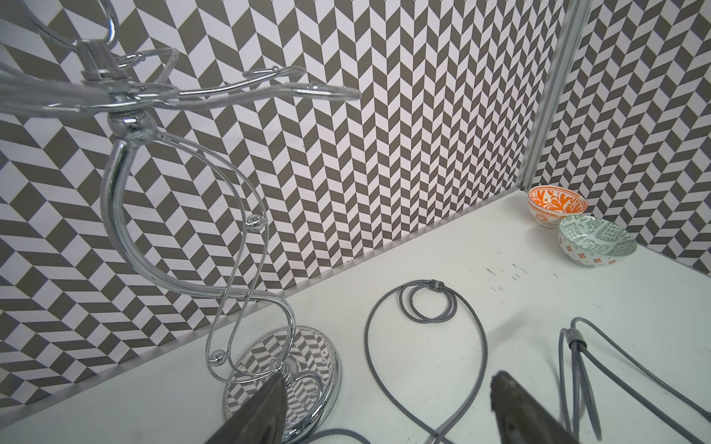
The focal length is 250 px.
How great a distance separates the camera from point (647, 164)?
502 millimetres

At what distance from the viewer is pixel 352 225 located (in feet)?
1.558

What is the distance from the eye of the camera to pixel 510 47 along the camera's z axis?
1.537 feet

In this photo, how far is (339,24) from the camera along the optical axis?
0.311m

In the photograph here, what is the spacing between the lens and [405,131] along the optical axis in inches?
17.26

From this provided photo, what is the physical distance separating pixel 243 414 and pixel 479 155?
613 millimetres

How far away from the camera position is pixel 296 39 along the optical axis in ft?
0.967

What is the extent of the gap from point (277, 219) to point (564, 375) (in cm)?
45.0

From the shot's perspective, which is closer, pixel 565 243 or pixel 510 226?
pixel 565 243

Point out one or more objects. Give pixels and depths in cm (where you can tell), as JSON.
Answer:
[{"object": "coiled grey cable", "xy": [427, 303]}, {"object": "orange bowl", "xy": [557, 202], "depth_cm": 56.3}, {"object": "chrome stand", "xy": [315, 357], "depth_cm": 33.8}, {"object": "green bowl", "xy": [596, 242], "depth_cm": 48.2}]

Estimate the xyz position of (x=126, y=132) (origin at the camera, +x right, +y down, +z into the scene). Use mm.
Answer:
(-135, -54, 134)

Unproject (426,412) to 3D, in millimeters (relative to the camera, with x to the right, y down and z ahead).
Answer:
(59, 199, 306)

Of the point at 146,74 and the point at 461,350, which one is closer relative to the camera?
the point at 146,74

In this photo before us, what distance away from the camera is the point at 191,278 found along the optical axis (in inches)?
14.27

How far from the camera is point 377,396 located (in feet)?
1.058

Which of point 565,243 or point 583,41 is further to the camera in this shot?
point 583,41

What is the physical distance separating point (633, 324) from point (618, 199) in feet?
1.025

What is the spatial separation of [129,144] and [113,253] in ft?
0.836
